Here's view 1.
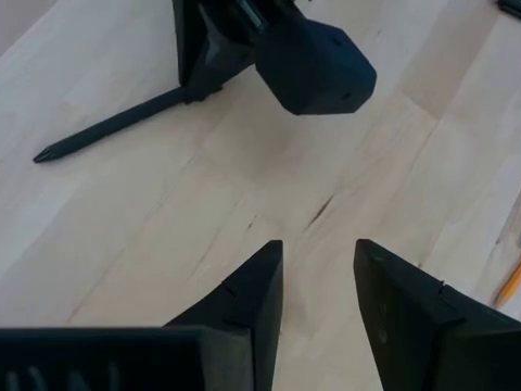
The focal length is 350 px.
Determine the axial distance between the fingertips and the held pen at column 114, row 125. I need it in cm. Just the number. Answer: 14
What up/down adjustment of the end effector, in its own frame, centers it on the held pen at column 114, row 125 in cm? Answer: 2 up
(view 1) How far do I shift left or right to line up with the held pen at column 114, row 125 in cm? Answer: 13 left
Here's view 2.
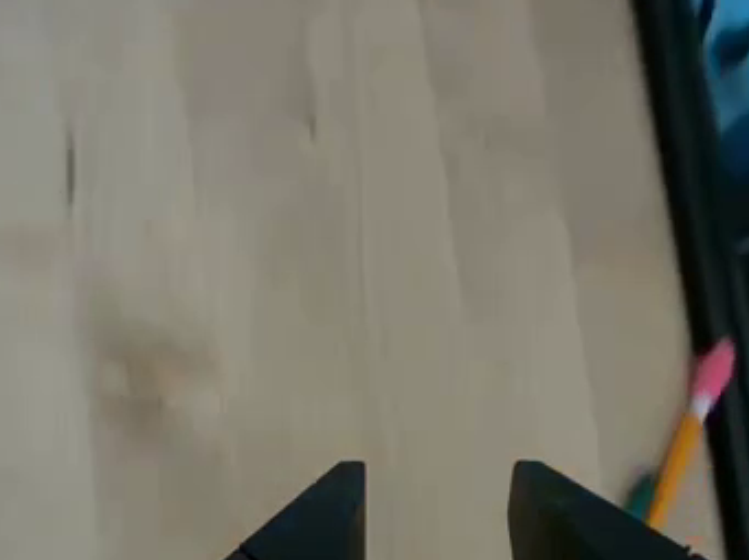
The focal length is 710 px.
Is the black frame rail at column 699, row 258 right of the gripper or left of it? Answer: right
